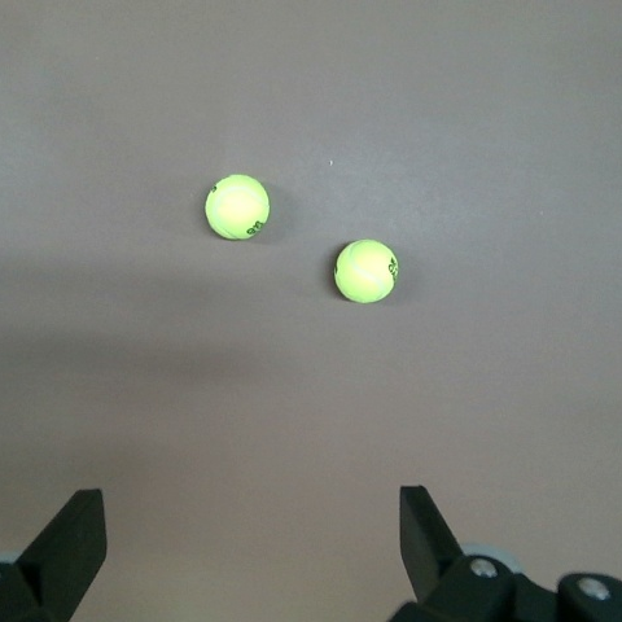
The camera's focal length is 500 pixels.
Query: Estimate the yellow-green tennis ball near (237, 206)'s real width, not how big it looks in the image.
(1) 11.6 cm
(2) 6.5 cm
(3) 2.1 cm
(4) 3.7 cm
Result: 2
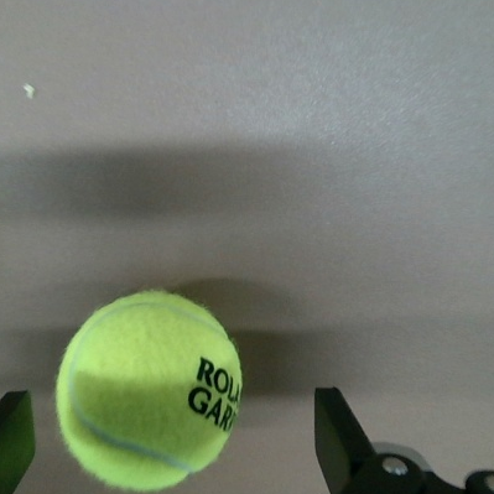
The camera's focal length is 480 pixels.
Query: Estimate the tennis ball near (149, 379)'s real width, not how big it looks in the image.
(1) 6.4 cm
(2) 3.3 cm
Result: 1
